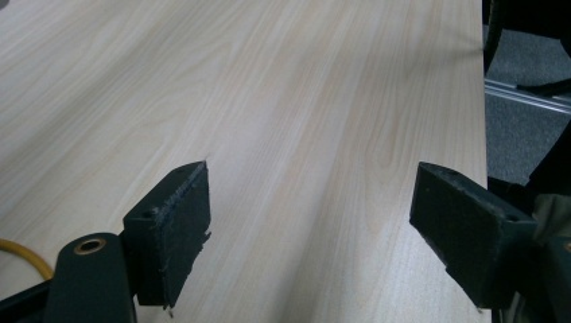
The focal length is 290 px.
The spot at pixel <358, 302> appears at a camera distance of 0.16 metres.
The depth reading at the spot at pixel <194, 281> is 0.16 metres.
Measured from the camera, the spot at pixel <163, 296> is 0.07 metres away.
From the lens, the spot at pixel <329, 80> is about 0.26 metres away.
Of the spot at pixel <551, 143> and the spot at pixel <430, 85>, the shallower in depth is the spot at pixel <430, 85>.
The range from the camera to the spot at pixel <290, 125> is 0.23 metres.
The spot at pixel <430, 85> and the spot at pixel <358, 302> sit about 0.19 metres from each other.
